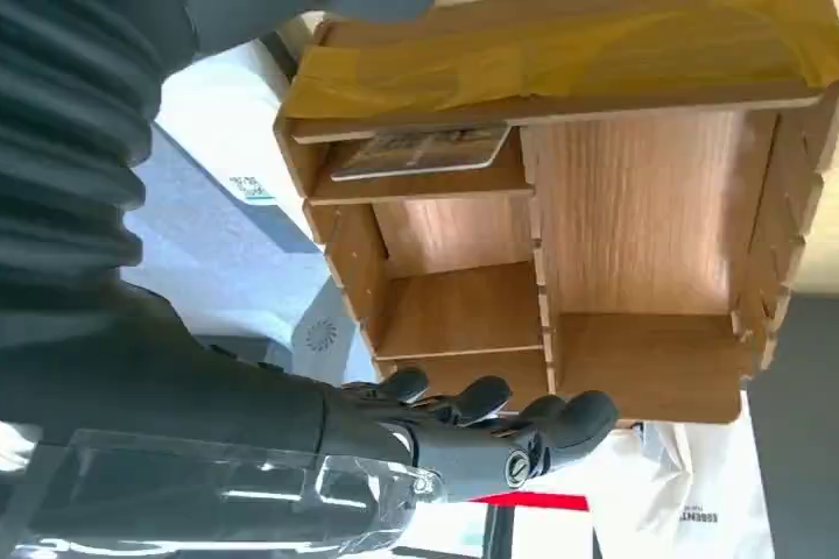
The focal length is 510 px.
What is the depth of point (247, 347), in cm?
309.0
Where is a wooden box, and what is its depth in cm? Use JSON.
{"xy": [578, 268], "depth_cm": 27.4}
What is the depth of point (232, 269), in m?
2.33
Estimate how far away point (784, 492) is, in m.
0.32
